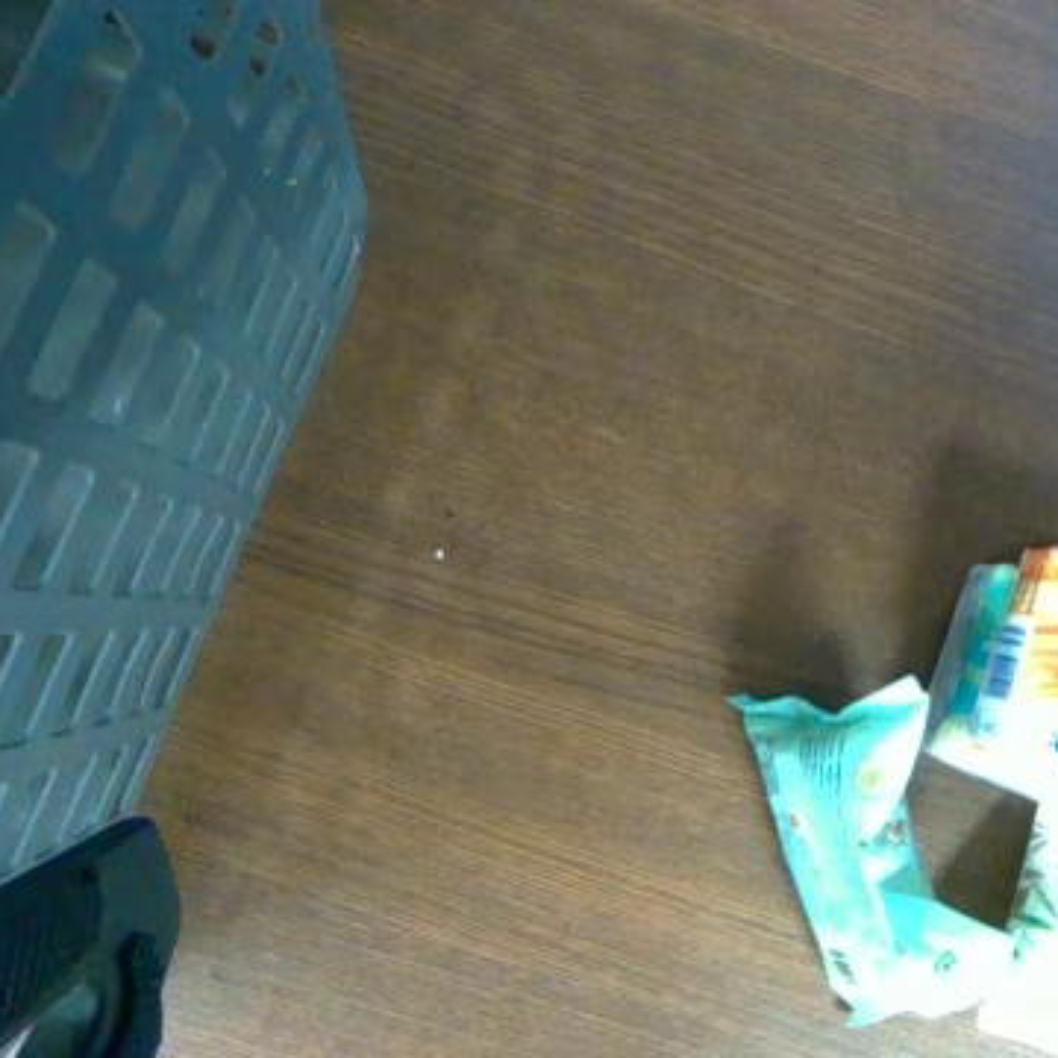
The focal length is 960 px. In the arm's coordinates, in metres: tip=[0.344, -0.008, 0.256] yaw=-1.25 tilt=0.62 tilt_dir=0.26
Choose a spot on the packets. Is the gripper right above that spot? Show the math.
Packets: at (1035, 768)
Going straight down, the gripper lands at: (614, 734)
Gap right in the picture ≈ 0.139 m
Gap up in the picture ≈ -0.008 m
Picture right, in the arm's axes = (cos(yaw), sin(yaw)) = (cos(-1.25), sin(-1.25)) = (0.315, -0.949)
Picture up, in the arm's axes = (-sin(yaw), cos(yaw)) = (0.949, 0.315)
Move = gap right * picture right + gap up * picture up = 0.139 * (0.315, -0.949) + (-0.008) * (0.949, 0.315) = (0.036, -0.134) m
Target = tip + move = (0.344, -0.008) + (0.036, -0.134) = (0.380, -0.142) m
Distance to move = sqrt(0.036^2 + (-0.134)^2) = 0.139 m
Lined up (within 0.02 m)? 0.139 >= 0.02, so no
